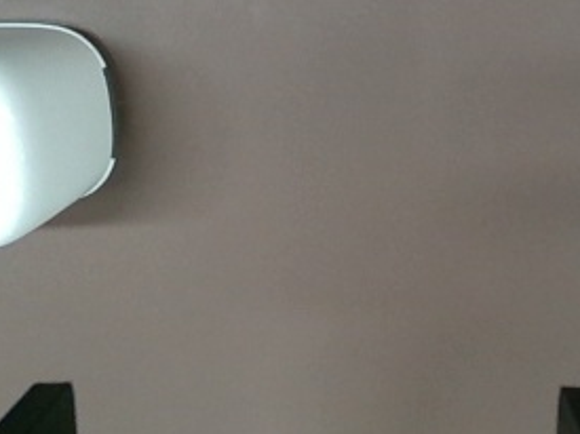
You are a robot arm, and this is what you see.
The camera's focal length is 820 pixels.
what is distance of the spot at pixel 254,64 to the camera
Depth: 62.0 centimeters.
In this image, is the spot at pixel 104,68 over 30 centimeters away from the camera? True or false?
true
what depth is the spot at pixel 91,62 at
The depth is 60.8 centimeters.
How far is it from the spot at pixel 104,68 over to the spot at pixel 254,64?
Approximately 11.3 centimeters.
